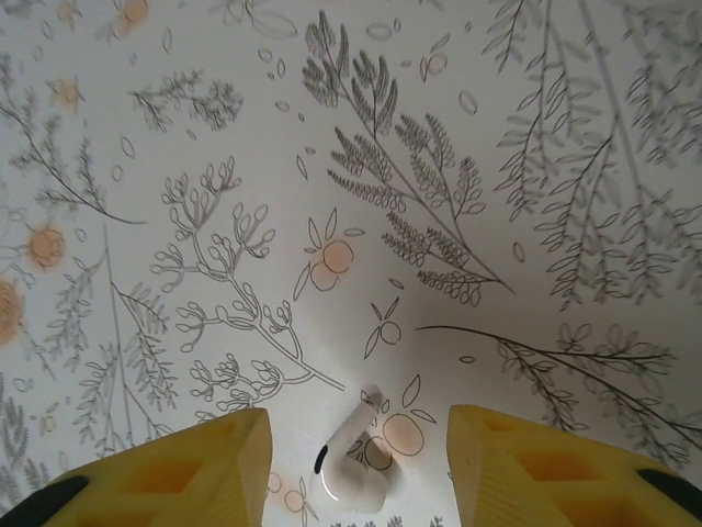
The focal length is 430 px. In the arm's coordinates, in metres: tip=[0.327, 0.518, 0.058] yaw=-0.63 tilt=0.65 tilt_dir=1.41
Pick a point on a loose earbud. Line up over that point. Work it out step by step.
Loose earbud: pixel (351, 466)
Where the gripper would land: (398, 396)
Gap right in the image ≈ -0.013 m
Gap up in the image ≈ -0.019 m
Image right, in the arm's axes = (cos(yaw), sin(yaw)) = (cos(-0.63), sin(-0.63)) = (0.808, -0.589)
Image up, in the arm's axes = (-sin(yaw), cos(yaw)) = (0.589, 0.808)
Move = gap right · image right + gap up · image up = -0.013 · (0.808, -0.589) + (-0.019) · (0.589, 0.808) = (-0.022, -0.008) m
Goal = tip + move = (0.327, 0.518) + (-0.022, -0.008) = (0.305, 0.510) m
Length of the move = √((-0.022)² + (-0.008)²) = 0.023 m
Lined up to begin with (within 0.02 m)? 0.023 ≥ 0.02, so no
